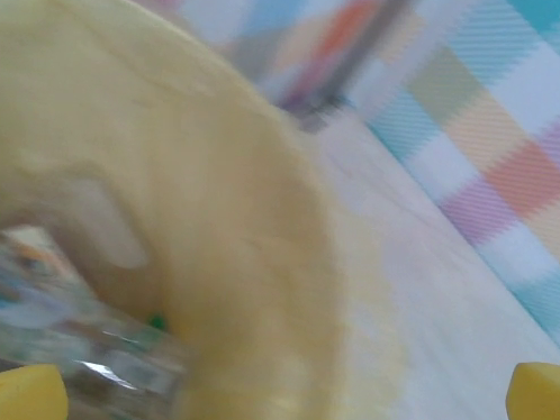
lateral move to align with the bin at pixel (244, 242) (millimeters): left: 21
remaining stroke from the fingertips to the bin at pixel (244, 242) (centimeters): 14
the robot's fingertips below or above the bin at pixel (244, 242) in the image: below
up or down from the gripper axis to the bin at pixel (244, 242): down
